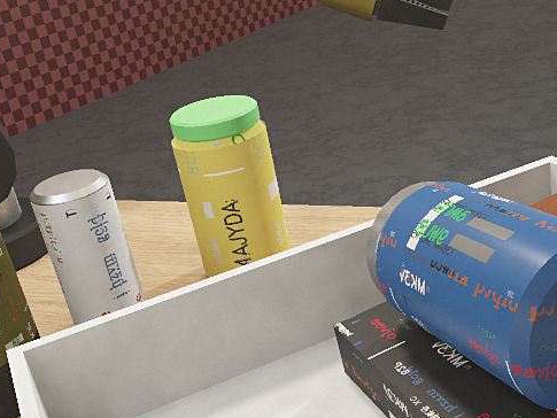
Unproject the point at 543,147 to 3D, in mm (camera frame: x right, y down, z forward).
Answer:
(793, -185, 2412)

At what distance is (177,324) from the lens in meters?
0.517

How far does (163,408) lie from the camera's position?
528mm

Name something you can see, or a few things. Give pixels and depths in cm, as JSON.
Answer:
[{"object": "jar", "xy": [229, 182], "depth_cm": 62.8}, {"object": "can", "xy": [86, 244], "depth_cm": 55.6}]

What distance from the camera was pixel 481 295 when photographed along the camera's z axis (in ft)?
1.203

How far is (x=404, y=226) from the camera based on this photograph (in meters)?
0.439

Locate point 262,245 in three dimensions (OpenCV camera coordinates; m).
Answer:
(-0.013, 0.029, 0.654)

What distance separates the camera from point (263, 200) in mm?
645

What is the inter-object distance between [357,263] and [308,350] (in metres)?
0.069

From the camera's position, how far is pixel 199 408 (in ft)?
1.708

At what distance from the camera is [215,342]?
1.742 ft

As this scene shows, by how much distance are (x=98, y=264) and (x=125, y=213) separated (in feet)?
1.009

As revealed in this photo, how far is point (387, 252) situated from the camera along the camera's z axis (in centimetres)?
44.7

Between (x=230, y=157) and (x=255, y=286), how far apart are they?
0.422 feet
